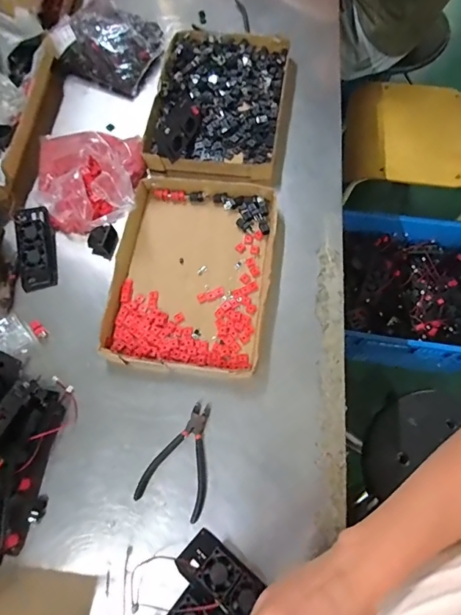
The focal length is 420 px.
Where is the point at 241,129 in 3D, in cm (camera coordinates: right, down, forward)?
(2.1, -32.3, 75.5)

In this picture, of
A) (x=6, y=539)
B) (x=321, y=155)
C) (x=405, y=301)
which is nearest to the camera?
(x=6, y=539)

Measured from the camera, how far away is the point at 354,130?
51.55 inches

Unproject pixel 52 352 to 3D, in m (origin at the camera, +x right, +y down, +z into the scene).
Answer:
(-0.276, 0.070, 0.644)

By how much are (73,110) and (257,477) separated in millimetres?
764

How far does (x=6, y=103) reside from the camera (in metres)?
0.74

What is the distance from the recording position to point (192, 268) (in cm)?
66.8

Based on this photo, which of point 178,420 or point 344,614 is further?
point 178,420

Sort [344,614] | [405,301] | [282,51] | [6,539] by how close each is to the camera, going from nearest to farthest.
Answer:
[344,614]
[6,539]
[282,51]
[405,301]

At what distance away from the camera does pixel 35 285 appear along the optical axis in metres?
0.67

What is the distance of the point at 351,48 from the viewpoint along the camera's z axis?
114.0cm

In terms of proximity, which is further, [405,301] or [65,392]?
[405,301]

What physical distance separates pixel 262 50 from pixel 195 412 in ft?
2.31

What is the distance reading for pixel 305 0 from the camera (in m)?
0.93

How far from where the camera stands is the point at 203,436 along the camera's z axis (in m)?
0.57

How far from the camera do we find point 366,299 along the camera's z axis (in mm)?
1267

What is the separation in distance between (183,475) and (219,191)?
0.45 m

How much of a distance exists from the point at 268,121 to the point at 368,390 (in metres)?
1.01

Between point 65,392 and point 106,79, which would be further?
point 106,79

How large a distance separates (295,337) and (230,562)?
1.014 feet

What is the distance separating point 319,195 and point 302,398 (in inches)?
13.23

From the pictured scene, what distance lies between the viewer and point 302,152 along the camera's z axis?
0.72 meters

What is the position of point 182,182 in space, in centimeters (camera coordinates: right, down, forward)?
(-8.3, -21.6, 71.7)
